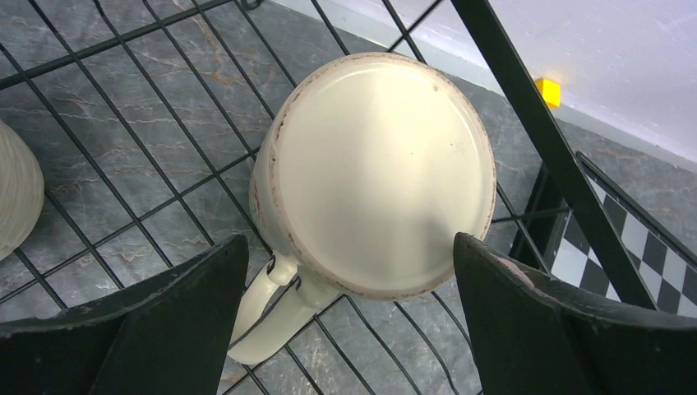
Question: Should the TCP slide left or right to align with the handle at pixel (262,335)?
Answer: Left, I think.

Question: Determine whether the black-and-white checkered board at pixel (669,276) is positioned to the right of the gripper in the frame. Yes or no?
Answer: Yes

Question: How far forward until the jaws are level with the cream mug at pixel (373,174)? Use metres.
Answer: Something like 0.015 m.

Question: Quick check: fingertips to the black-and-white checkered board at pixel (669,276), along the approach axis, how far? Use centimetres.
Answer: Approx. 8.8 cm.

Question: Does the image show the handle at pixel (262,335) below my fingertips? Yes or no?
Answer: Yes.

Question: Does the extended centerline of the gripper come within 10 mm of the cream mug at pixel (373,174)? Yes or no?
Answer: No

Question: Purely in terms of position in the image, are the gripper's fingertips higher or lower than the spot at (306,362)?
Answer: The gripper's fingertips are higher in the image.

